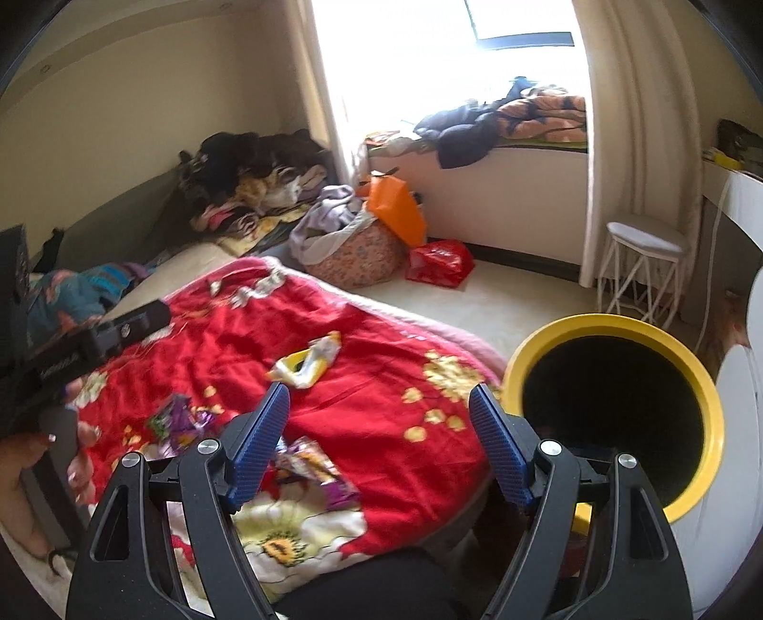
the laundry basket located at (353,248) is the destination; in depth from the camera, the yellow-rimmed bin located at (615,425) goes farther
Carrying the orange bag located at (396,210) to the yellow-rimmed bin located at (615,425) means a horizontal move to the right in the frame.
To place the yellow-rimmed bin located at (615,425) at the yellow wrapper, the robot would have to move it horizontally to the left in the image.
